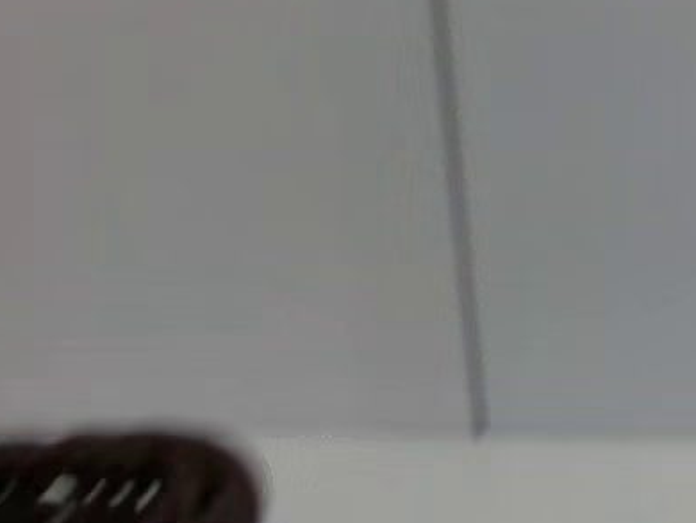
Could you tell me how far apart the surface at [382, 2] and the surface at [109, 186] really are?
Around 17.9 cm
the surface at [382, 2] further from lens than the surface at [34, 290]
Nope
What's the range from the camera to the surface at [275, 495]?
Around 52.3 cm
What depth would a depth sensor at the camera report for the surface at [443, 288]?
Around 50.9 cm
